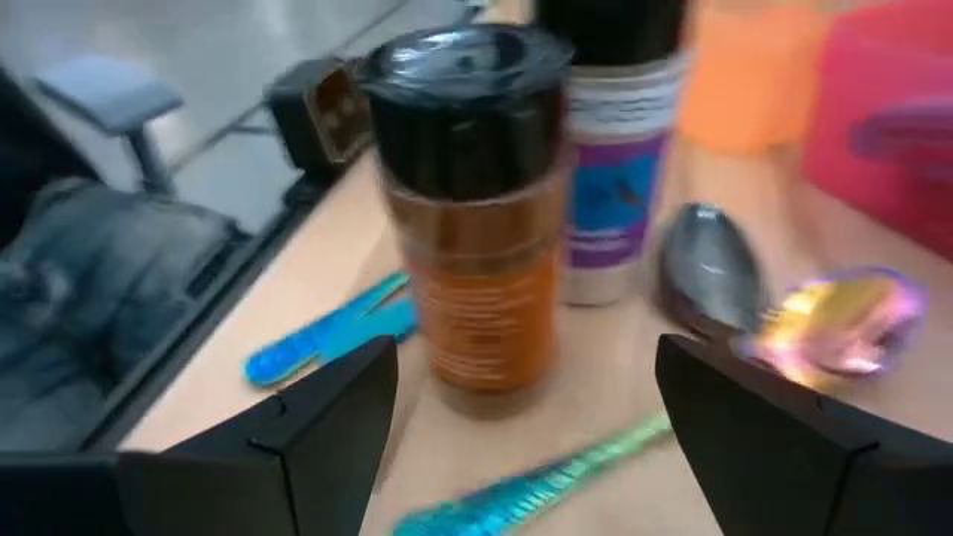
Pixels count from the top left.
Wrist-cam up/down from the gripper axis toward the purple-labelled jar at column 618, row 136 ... Up.
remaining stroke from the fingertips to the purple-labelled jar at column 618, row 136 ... 0.044 m.
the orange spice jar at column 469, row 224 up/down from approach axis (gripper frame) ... 0.029 m up.
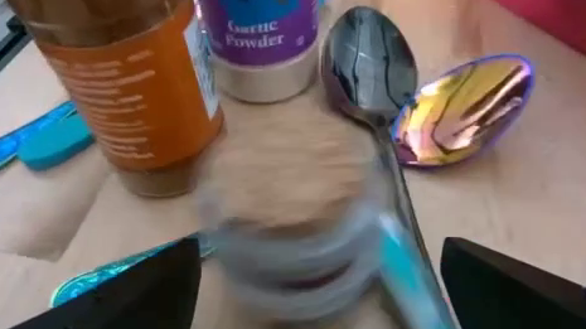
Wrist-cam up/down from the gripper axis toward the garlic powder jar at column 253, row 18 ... Up.
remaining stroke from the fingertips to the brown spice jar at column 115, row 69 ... 0.011 m.
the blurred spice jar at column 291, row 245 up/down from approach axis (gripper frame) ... 0.009 m up.
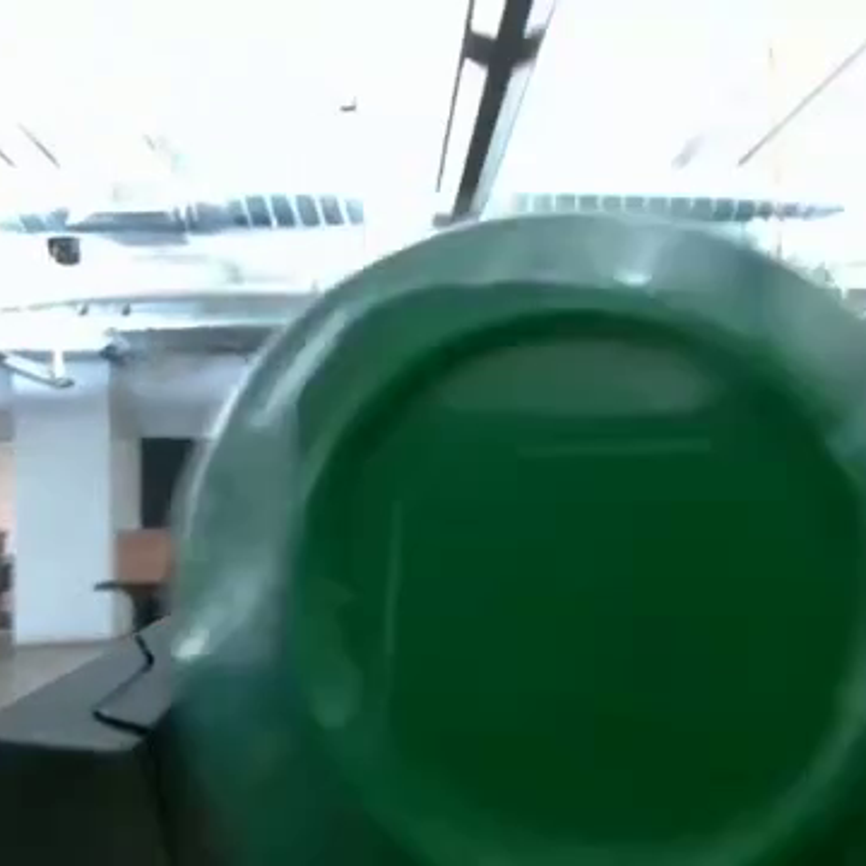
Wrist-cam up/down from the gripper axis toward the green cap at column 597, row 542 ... Up.
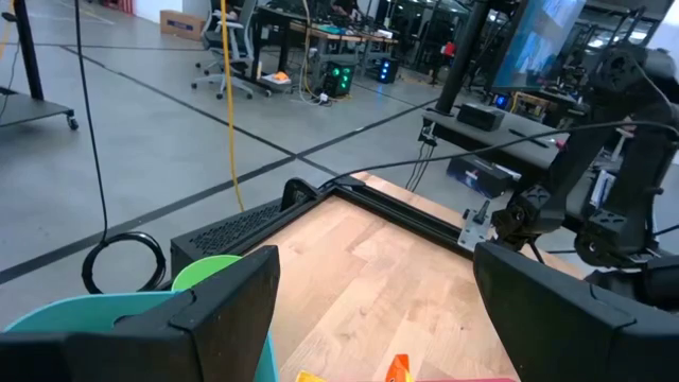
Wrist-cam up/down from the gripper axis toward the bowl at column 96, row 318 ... Down.
